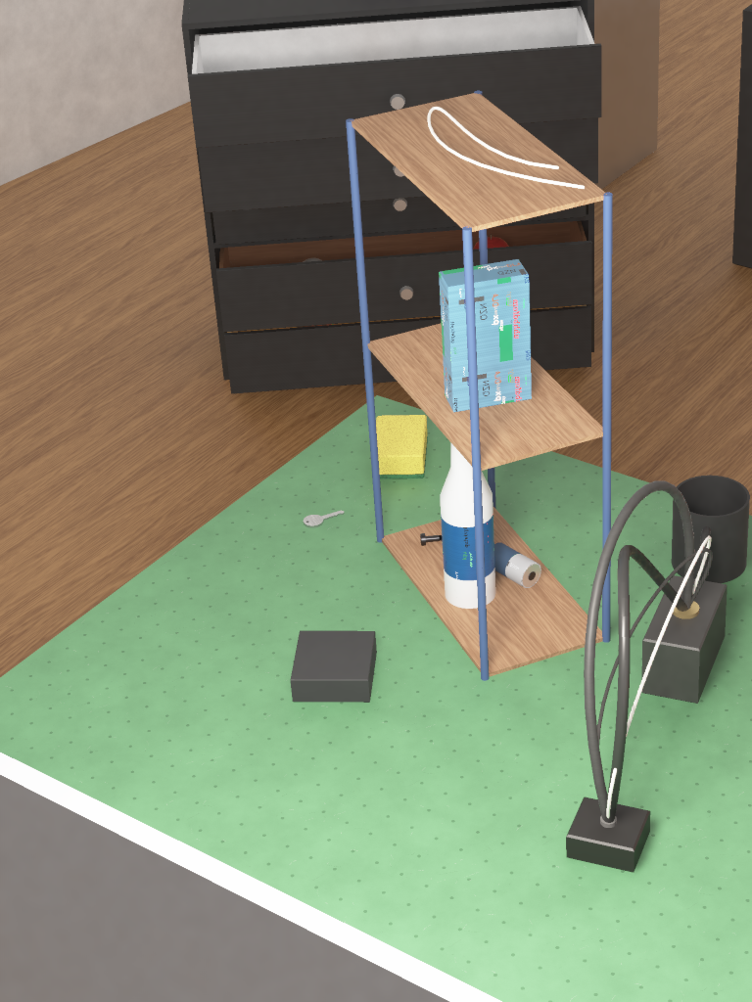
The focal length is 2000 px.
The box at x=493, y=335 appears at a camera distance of 213 centimeters.
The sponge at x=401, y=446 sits 258 centimeters from the camera.
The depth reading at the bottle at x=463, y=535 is 227 centimeters.
